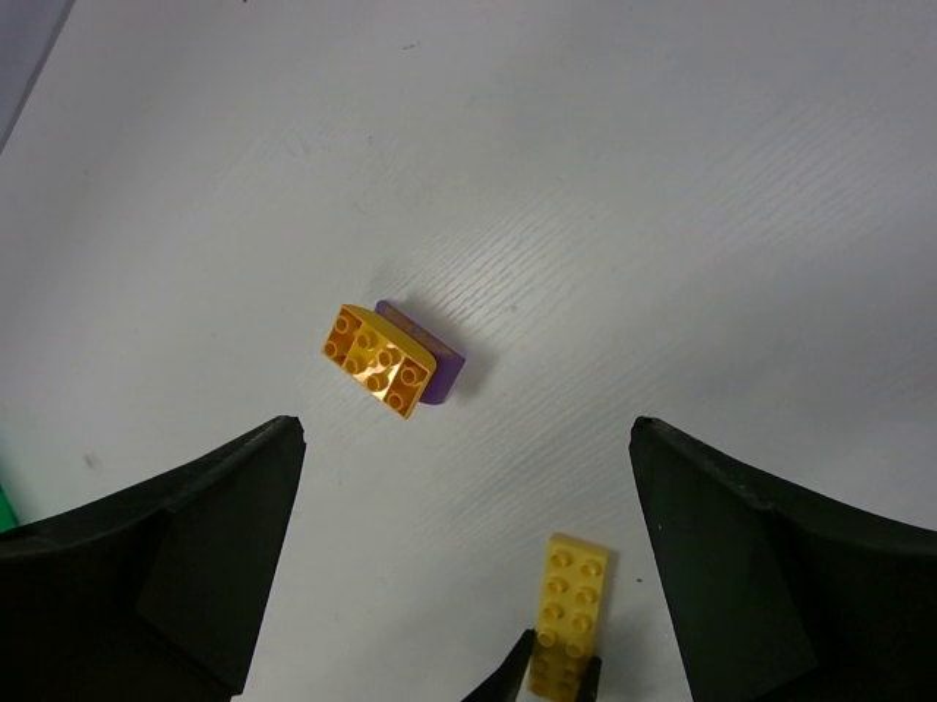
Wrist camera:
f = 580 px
**Question:** To nest the yellow brick at (577,563) onto the orange-yellow lego at (372,350), which horizontal direction must the yellow brick at (577,563) move as the camera sees it: right or left? Return JSON.
**Answer:** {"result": "left"}

**Question:** Would packing the yellow brick at (577,563) away shrink the tally of items right of the gripper in the camera's view? Return JSON.
**Answer:** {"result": "yes"}

